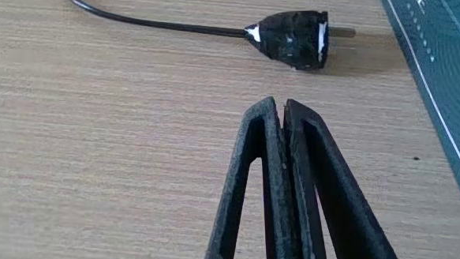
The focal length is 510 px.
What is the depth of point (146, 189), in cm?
23.3
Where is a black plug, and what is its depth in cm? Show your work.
Location: (289, 35)
Edge pixels: (248, 39), (329, 39)
Apparent span = 329 - 248 = 81 px
True span: about 4.2 cm
Depth = focal length * true span / apparent span = 510 * 4.2 / 81 = 26.4 cm
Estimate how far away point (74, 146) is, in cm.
24.5
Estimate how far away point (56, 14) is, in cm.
29.1
